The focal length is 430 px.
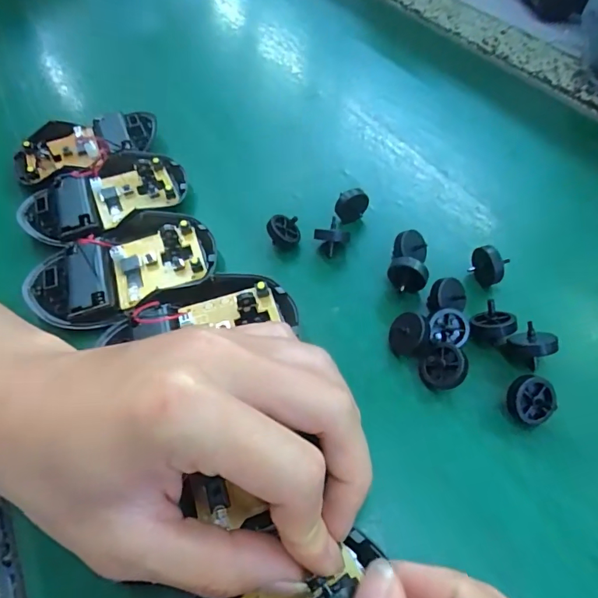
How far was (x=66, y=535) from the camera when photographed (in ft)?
0.407

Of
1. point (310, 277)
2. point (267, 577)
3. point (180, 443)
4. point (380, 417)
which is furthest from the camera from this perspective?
point (310, 277)

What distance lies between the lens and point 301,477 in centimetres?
11.9

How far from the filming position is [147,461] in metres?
0.113

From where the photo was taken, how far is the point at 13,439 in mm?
127

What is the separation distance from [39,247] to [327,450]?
7.95 inches

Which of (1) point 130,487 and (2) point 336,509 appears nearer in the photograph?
(1) point 130,487

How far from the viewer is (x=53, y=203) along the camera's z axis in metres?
0.261

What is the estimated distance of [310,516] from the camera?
0.125 meters

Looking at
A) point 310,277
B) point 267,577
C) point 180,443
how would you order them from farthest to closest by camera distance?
point 310,277 > point 267,577 > point 180,443

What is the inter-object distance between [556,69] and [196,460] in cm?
38.6

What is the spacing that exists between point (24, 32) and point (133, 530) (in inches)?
22.21

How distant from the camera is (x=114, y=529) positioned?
0.122 meters

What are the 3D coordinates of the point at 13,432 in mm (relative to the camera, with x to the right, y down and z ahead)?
(-84, 39, 127)

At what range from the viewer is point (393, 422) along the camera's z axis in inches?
7.42

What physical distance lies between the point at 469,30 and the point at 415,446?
37.1 centimetres

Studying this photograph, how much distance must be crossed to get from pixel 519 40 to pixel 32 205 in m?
0.396

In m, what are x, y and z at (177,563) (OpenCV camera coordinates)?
(-0.035, 0.077, 0.126)

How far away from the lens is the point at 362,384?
203mm

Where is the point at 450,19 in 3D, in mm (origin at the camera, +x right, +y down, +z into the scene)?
(137, -253, 391)

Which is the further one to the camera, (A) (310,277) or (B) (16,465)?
(A) (310,277)

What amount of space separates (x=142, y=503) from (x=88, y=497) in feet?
0.049

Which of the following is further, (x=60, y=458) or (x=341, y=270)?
(x=341, y=270)
